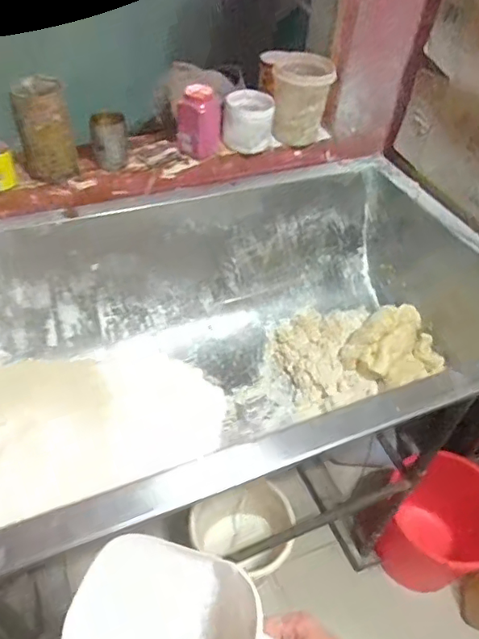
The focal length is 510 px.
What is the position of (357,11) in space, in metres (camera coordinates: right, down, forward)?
(0.258, -0.671, 1.116)

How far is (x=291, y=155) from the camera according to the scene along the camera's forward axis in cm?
126.3

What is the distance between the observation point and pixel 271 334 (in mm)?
1314

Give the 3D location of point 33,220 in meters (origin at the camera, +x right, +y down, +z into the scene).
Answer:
(-0.428, -0.205, 1.063)

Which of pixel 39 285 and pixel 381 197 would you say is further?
pixel 381 197

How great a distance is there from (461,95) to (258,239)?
21.16 inches

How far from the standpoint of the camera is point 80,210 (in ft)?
3.608

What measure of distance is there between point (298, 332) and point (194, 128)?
0.551 meters

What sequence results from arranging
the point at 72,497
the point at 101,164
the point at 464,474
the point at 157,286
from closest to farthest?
the point at 72,497, the point at 101,164, the point at 157,286, the point at 464,474

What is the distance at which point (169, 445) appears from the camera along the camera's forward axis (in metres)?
1.065

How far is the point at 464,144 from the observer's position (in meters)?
1.109

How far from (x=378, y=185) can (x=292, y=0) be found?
0.607 m

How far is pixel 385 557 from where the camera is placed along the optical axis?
4.593 feet

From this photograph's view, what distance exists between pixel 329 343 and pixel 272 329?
149 mm

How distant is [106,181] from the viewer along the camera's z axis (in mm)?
1113

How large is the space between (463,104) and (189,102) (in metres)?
0.584

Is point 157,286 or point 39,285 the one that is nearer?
point 39,285

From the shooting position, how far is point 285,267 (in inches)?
52.32

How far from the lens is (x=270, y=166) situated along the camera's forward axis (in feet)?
4.107

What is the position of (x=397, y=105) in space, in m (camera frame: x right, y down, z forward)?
(0.391, -0.529, 1.263)

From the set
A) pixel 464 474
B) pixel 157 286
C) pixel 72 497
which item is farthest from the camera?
pixel 464 474

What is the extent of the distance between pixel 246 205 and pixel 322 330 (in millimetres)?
370
